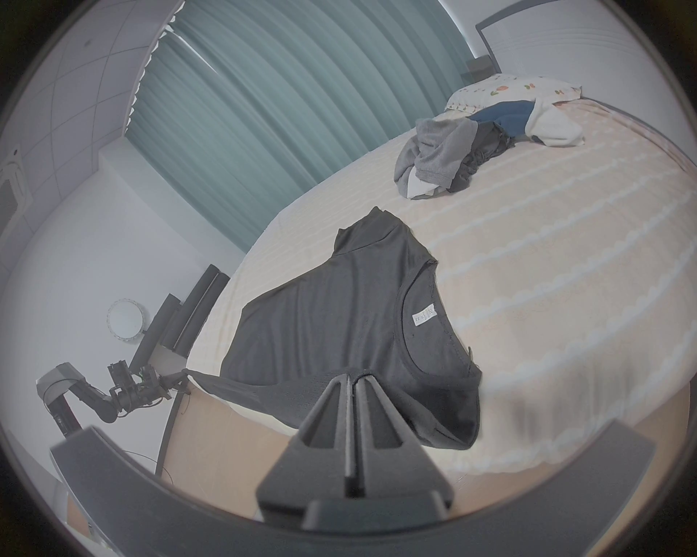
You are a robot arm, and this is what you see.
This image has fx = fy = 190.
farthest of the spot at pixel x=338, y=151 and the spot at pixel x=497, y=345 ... spot at pixel x=338, y=151
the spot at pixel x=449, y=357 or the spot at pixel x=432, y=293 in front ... spot at pixel x=449, y=357
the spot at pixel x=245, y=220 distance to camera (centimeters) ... 214
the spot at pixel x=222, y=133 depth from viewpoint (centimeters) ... 131
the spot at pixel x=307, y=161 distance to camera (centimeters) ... 151
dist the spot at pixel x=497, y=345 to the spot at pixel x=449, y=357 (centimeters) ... 5
